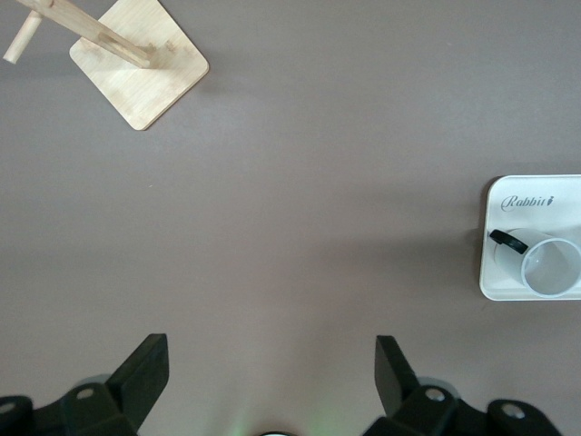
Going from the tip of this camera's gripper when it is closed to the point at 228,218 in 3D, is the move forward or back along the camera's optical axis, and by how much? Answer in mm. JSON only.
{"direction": "forward", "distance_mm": 440}

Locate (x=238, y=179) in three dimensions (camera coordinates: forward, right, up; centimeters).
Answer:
(59.1, -9.2, 7.1)

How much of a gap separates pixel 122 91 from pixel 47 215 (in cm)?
25.5

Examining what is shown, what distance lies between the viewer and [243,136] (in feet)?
1.898

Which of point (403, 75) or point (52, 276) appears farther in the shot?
point (52, 276)

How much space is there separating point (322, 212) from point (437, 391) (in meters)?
0.497

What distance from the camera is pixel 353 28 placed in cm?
54.6

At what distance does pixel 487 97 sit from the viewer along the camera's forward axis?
0.563 m

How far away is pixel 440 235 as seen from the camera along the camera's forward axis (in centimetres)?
60.7

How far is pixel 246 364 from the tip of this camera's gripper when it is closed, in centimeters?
53.8

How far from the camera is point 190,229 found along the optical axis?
0.608 meters

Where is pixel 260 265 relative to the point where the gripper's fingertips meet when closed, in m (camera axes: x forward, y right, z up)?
(0.455, -0.047, -0.015)

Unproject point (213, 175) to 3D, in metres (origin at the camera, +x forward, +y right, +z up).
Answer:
(0.591, -0.134, 0.077)

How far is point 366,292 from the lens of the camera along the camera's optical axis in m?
0.628

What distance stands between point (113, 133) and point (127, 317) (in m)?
0.328

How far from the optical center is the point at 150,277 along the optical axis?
0.625 m

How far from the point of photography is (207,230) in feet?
1.996

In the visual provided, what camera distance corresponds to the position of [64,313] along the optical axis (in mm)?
639

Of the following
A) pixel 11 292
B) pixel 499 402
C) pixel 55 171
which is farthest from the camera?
pixel 11 292

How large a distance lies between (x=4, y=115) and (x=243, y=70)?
403 mm

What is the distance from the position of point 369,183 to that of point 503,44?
298mm

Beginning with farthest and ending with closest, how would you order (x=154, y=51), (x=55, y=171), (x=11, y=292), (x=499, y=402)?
1. (x=11, y=292)
2. (x=55, y=171)
3. (x=154, y=51)
4. (x=499, y=402)

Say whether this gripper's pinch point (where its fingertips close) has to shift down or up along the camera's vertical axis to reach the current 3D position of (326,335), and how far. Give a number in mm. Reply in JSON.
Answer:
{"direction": "down", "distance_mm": 146}

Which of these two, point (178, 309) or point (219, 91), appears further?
point (178, 309)

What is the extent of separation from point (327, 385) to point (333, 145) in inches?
17.44

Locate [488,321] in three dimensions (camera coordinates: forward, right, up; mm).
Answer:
(637, 356, -181)

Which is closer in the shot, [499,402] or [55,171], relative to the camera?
[499,402]
